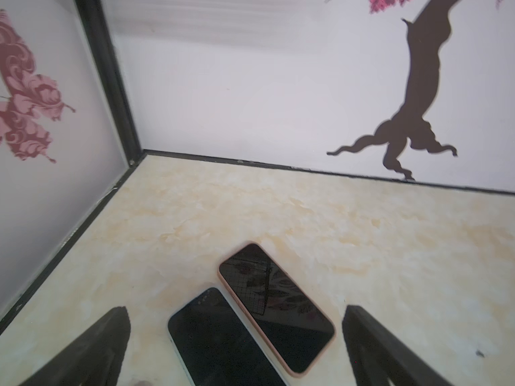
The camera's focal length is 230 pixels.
Question: Should the TCP slide left or right to align with the phone near (274, 306)?
Answer: right

Question: What's the forward offset of the phone near (274, 306) from the fingertips along the tool axis, in meters? Just the number.
Answer: 0.121

Question: Depth estimate for the pink case near (295, 374), please. I need it in meters. Just the number.
Answer: 0.226

Question: Give the horizontal offset in the image from the fingertips to the pink case near (295, 374). I need it in meters. Just the number. Count right as positive.
Answer: 0.062

